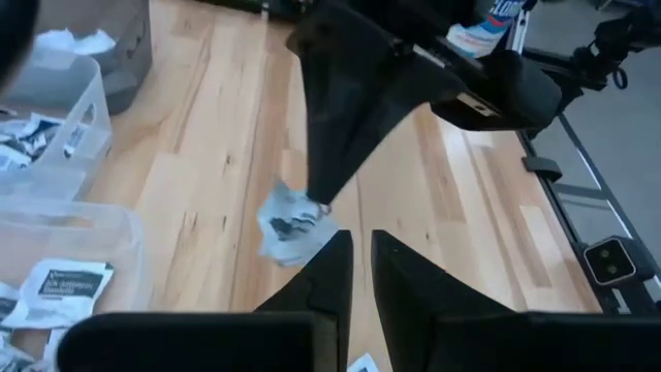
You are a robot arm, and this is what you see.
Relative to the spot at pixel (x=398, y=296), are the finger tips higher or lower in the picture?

higher

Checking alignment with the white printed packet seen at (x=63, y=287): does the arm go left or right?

left

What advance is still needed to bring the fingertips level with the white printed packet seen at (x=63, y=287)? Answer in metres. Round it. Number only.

0.11

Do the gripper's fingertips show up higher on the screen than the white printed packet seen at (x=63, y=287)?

yes

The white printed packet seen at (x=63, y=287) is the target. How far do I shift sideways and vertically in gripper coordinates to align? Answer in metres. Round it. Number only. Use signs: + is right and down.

[-0.21, 0.10]

